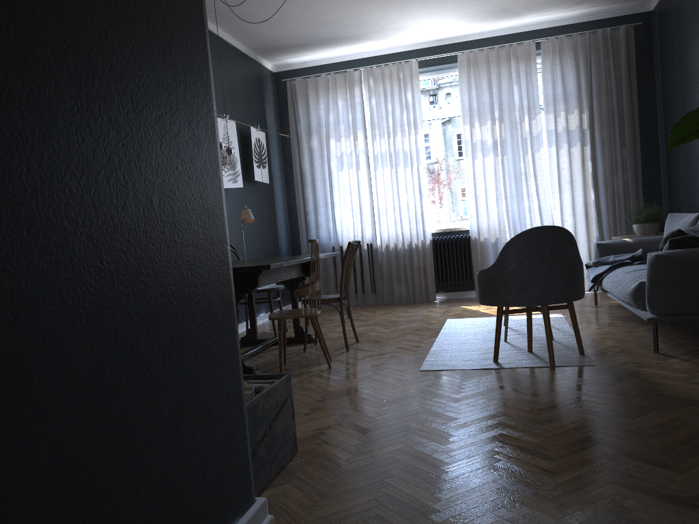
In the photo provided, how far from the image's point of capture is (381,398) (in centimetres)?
312

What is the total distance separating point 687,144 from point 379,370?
391cm

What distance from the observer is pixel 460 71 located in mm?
6788

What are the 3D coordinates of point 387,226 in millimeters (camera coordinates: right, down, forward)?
(444, -525, 7088)

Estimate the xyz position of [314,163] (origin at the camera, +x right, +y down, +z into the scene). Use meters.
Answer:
(-0.42, -1.31, 7.31)

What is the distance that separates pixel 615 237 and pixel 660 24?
2277 mm

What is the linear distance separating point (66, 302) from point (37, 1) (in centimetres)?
55

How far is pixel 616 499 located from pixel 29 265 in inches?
66.4

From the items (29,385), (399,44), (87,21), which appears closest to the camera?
(29,385)

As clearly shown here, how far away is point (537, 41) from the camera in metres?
6.73

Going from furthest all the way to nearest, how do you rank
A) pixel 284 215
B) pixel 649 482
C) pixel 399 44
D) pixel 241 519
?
pixel 284 215 > pixel 399 44 > pixel 649 482 > pixel 241 519

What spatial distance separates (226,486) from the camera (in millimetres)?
1657

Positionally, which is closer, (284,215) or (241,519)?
(241,519)

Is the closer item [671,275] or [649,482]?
[649,482]

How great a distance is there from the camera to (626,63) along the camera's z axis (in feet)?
20.8

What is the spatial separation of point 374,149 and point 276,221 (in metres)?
1.43

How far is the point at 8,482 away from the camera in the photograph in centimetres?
95

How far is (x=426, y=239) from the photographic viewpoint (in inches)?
275

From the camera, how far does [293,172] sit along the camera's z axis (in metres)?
7.32

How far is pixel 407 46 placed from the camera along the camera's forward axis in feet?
23.1

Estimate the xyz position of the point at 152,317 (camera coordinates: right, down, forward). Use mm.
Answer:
(-446, 104, 1371)

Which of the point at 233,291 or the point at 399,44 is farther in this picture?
the point at 399,44

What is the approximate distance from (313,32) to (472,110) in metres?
1.92
